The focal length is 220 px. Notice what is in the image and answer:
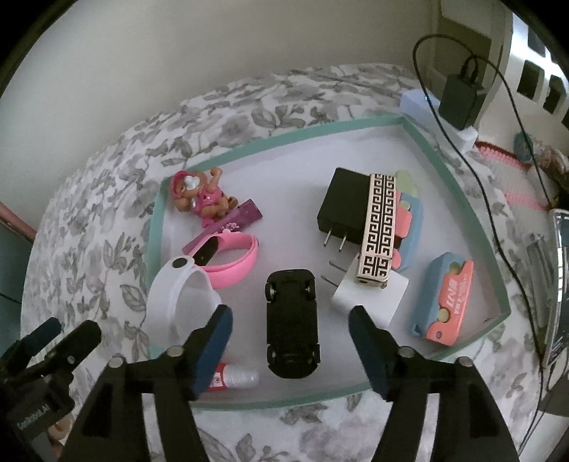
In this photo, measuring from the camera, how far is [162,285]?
0.114 m

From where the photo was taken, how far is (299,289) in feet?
0.466

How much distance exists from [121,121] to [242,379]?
0.666m

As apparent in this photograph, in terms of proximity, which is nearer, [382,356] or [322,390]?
[382,356]

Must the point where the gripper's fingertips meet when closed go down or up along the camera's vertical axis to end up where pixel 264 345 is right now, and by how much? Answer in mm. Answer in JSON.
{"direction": "down", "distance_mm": 37}

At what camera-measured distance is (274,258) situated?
0.183m

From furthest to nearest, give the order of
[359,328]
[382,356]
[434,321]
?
[434,321], [359,328], [382,356]

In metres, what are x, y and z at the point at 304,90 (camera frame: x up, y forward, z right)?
(0.260, 0.285, 0.027)

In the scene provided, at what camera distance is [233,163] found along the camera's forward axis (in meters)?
0.220

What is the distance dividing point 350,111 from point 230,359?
31.6 cm

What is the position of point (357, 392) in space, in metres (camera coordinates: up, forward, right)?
(-0.087, 0.110, 0.043)

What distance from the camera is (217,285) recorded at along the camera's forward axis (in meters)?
0.148

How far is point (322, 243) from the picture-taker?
0.180 m

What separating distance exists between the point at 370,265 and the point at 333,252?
0.054 m

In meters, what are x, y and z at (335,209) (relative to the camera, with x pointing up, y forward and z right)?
(0.030, 0.160, 0.035)

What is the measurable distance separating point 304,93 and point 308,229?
0.810 ft

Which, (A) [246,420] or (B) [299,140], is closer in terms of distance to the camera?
(A) [246,420]

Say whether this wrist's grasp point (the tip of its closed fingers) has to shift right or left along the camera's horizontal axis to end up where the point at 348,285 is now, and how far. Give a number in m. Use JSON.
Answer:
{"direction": "right", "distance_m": 0.037}

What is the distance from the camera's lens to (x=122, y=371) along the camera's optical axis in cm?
5.4

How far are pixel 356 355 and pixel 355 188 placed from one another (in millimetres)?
127

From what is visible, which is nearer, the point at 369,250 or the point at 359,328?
the point at 359,328

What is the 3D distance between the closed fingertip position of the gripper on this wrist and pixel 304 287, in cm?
2.0

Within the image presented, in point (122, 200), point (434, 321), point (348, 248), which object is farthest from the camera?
point (122, 200)

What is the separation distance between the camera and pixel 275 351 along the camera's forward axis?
130 mm

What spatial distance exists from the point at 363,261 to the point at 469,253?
0.401 ft

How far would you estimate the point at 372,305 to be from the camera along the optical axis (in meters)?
0.129

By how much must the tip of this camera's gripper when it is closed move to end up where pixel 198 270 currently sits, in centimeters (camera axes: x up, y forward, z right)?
(2.4, 0.0, -5.8)
